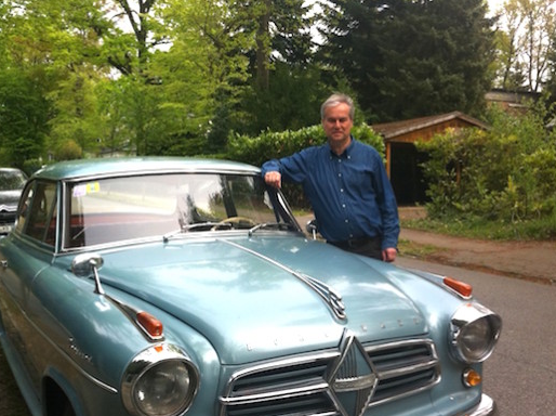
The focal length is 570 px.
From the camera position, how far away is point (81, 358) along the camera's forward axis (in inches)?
93.5

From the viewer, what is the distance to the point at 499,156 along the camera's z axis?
13970 millimetres

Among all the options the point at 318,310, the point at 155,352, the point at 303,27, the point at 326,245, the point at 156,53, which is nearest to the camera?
the point at 155,352

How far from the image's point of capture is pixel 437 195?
50.6ft

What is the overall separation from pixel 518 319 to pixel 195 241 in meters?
4.32

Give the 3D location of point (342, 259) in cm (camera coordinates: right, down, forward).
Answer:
(38, 30, 332)

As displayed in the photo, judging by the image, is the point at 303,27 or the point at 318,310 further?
the point at 303,27

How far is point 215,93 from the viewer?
26890 millimetres

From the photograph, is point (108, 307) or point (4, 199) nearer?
point (108, 307)

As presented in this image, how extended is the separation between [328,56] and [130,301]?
107 feet

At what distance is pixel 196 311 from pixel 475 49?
31254 millimetres

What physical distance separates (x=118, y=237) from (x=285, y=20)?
2959 cm

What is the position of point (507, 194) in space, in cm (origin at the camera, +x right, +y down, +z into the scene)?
(528, -31, 1306)

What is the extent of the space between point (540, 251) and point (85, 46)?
2607 cm

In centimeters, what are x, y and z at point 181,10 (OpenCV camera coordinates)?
(-439, -895, 2546)

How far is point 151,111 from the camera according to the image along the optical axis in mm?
24760

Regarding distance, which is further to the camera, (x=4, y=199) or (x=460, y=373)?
(x=4, y=199)

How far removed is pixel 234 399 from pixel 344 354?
0.48m

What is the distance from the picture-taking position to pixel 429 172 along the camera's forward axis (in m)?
15.4

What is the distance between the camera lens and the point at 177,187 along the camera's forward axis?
144 inches

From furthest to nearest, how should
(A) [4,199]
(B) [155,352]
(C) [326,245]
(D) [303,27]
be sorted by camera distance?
(D) [303,27] → (A) [4,199] → (C) [326,245] → (B) [155,352]

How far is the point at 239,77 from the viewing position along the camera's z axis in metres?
27.5

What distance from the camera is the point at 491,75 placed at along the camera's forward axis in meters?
32.4
